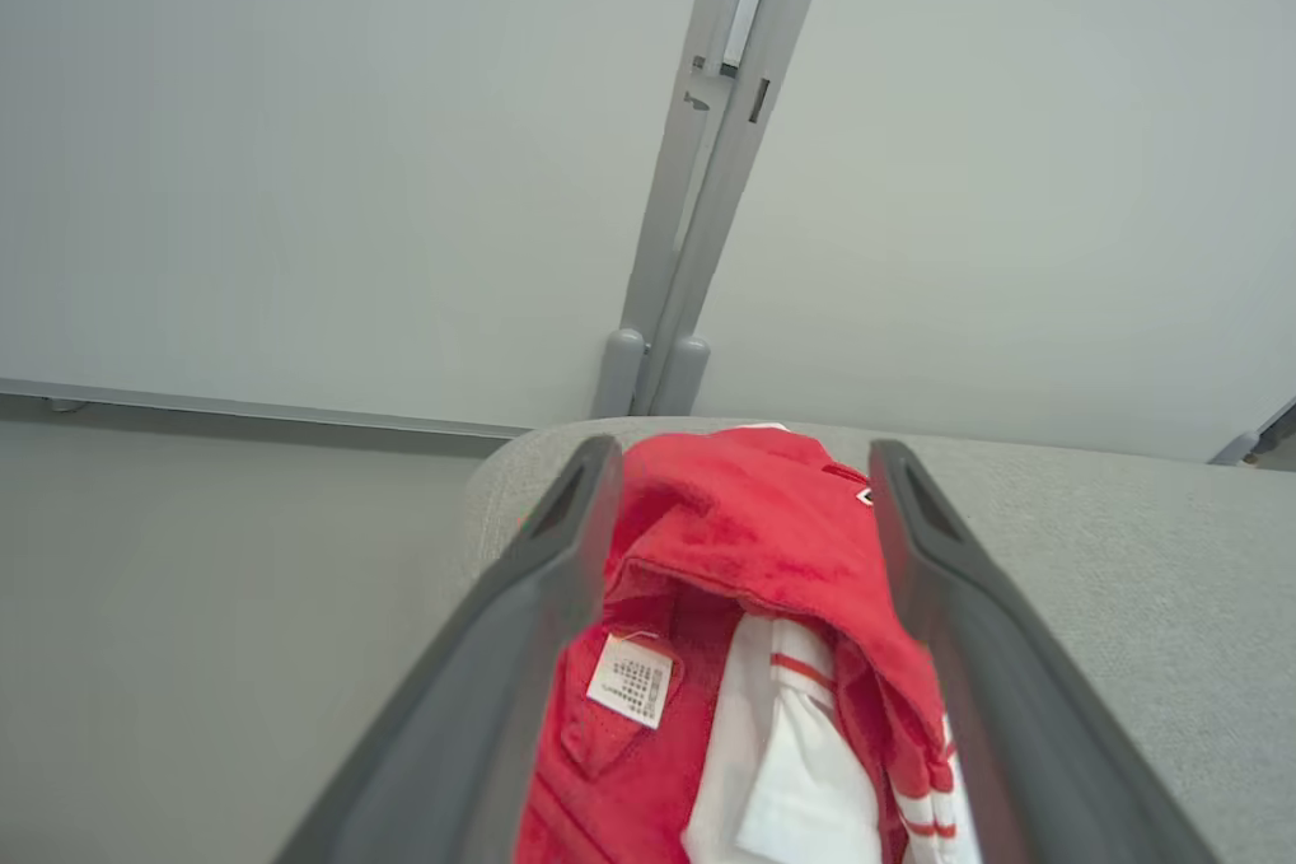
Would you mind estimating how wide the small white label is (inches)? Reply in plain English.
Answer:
Measured across, the small white label comes to 1.0 inches.
